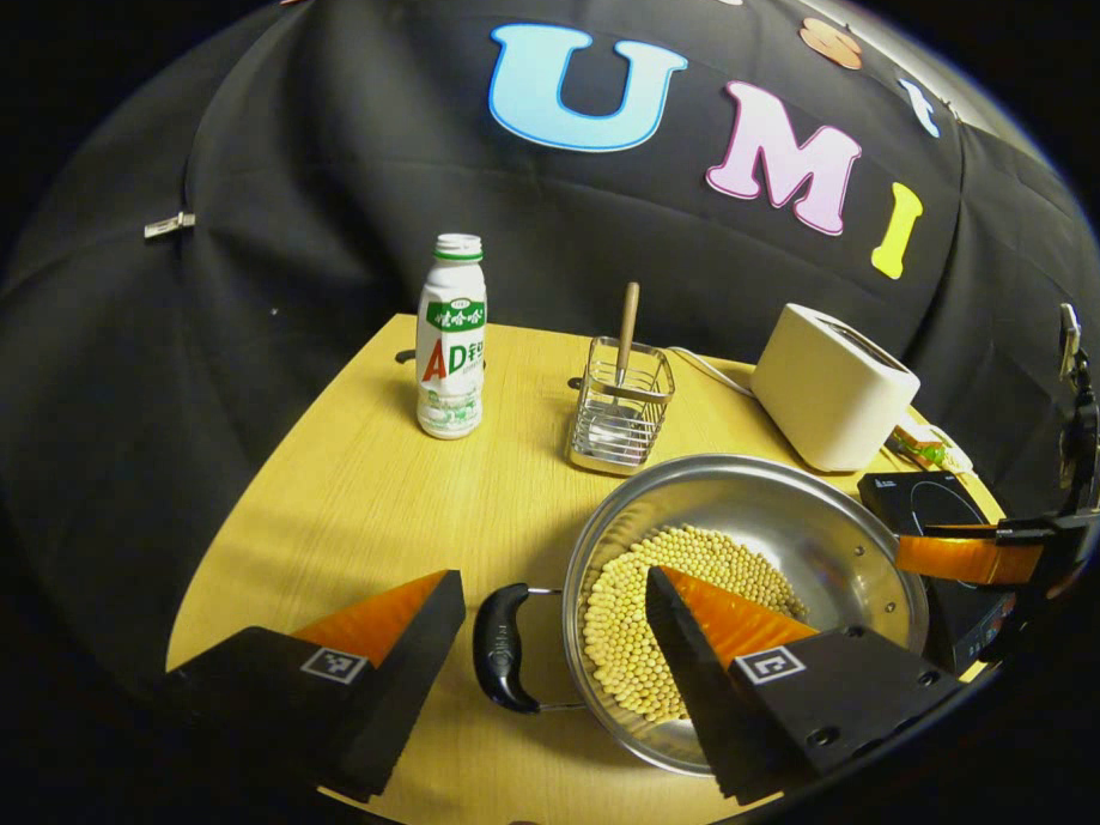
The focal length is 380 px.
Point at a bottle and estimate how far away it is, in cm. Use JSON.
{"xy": [451, 305], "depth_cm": 27.9}
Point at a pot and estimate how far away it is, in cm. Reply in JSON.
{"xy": [786, 515], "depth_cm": 26.8}
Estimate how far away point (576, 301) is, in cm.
67.5
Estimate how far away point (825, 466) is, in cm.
38.1
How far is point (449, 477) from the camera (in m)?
0.309
